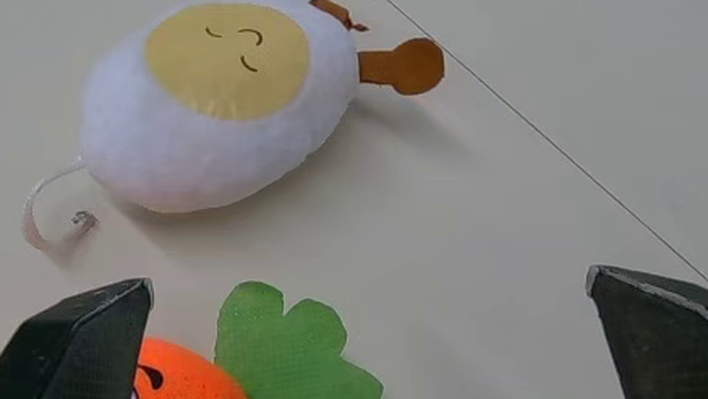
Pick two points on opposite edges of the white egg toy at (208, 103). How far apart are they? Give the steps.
Actual size ≈ 6.3 cm
Endpoints: (159, 19), (260, 189)
Apparent size = √((260 - 159)² + (189 - 19)²) = 198 px
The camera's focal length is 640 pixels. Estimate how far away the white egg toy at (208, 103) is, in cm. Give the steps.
Depth = focal length × actual size / apparent size = 640 × 6.3 / 198 = 20.4 cm
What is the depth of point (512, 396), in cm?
18.8
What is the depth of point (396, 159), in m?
0.235
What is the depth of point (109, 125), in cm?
18.8
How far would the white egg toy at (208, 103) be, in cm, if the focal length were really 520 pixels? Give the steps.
Depth = focal length × actual size / apparent size = 520 × 6.3 / 198 = 16.5 cm
